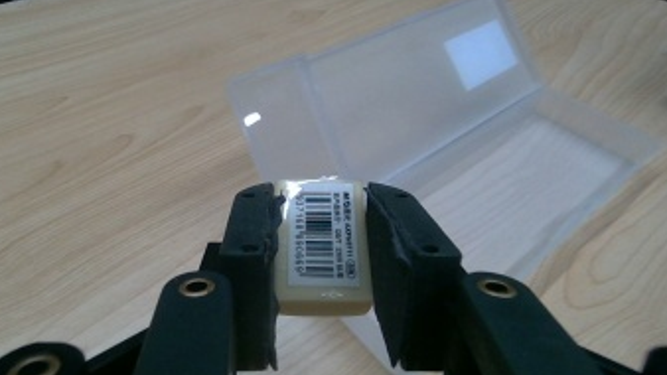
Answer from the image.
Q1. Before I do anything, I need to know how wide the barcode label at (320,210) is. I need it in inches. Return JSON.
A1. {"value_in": 0.5}

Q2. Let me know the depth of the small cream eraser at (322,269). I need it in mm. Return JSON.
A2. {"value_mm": 86}

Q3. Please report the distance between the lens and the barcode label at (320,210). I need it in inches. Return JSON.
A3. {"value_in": 3.8}

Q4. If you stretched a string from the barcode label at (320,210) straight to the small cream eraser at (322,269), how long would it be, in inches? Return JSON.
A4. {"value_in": 0.6}

